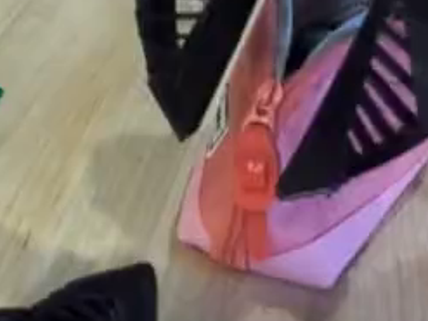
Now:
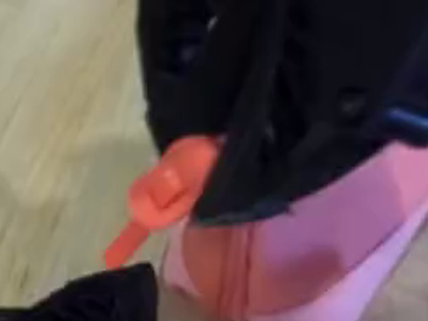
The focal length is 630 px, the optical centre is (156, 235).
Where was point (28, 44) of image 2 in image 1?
[50, 51]
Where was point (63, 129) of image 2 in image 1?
[74, 122]
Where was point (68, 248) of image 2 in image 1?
[69, 218]
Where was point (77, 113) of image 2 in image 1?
[87, 110]
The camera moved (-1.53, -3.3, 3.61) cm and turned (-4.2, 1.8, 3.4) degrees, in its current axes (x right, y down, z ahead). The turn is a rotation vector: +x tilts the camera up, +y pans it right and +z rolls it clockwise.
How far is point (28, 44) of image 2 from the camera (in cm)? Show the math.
Same point in image 1: (50, 51)
Lens distortion: small
Corrected for the turn = (50, 51) rotated by (4.2, -1.8, -3.4) degrees = (14, 6)
Parallax in y = 6 − 44 = -38 px
Pixels from centre = 6 − 235 = -229 px
Depth = (focal length × move down − pixels from centre × move ahead) / parallax = (630 × (-3.3) − (-229) × 3.61) / (-38) = (-2079 − (-826.69)) / (-38) = -1252.31 / (-38) = 33.0 cm
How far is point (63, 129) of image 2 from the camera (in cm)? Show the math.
Same point in image 1: (74, 122)
Lens distortion: small
Corrected for the turn = (74, 122) rotated by (4.2, -1.8, -3.4) degrees = (44, 79)
Parallax in y = 79 − 129 = -50 px
Pixels from centre = 79 − 235 = -156 px
Depth = (focal length × move down − pixels from centre × move ahead) / parallax = (630 × (-3.3) − (-156) × 3.61) / (-50) = (-2079 − (-563.16)) / (-50) = -1515.84 / (-50) = 30.3 cm
